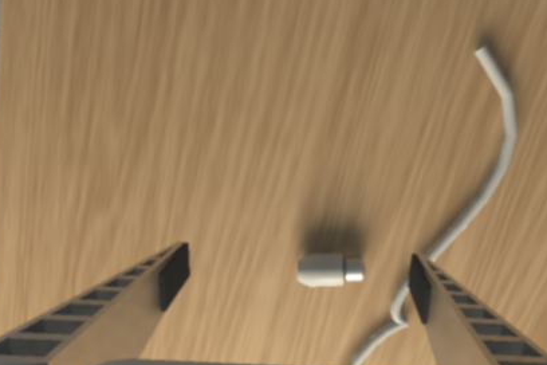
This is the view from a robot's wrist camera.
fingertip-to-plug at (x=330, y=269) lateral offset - 1.3 centimeters to the right
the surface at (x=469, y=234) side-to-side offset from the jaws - 10.1 centimeters to the right
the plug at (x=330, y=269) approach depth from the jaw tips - 7.4 centimeters
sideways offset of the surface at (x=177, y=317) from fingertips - 9.1 centimeters to the left
